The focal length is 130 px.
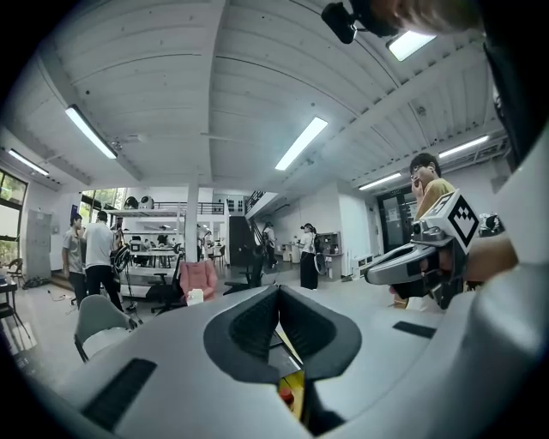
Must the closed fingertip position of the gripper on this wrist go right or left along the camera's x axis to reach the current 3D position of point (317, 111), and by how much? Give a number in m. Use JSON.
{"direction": "right", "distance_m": 0.558}

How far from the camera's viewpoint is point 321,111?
1427 mm

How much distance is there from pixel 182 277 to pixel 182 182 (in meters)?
2.22

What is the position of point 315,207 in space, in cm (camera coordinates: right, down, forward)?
(123.5, -40.1, 402.1)

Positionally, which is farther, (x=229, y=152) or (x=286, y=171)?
(x=286, y=171)

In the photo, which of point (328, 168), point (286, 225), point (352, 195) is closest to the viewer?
point (328, 168)

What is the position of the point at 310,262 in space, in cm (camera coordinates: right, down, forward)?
(75.2, 92.5, 270.1)

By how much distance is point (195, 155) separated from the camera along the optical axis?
2.15 metres

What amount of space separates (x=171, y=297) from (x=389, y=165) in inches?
209.20

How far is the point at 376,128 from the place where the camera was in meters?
1.56

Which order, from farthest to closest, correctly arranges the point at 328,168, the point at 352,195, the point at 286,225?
the point at 286,225
the point at 352,195
the point at 328,168

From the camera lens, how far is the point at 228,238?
15.366ft

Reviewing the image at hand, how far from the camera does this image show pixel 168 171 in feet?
8.04

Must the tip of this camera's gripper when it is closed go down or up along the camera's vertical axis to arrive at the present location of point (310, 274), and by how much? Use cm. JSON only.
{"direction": "down", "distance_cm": 114.0}

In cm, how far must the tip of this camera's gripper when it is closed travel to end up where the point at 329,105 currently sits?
210.0

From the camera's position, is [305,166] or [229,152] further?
[305,166]

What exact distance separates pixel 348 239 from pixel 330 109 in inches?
118.64

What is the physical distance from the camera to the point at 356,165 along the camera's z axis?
275.6 centimetres

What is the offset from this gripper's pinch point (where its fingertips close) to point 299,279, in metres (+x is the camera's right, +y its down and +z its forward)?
(0.665, 1.641, 3.412)

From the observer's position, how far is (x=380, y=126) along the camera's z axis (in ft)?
4.92

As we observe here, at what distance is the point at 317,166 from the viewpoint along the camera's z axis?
2.85m

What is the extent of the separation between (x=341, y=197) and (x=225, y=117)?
3.28 m

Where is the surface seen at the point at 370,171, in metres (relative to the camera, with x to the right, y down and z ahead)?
(2.532, -1.341, 2.939)

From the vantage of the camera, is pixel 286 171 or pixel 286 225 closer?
pixel 286 171

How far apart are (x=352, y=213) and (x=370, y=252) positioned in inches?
57.43

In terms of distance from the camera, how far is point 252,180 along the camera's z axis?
339.5 centimetres

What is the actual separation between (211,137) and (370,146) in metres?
2.80
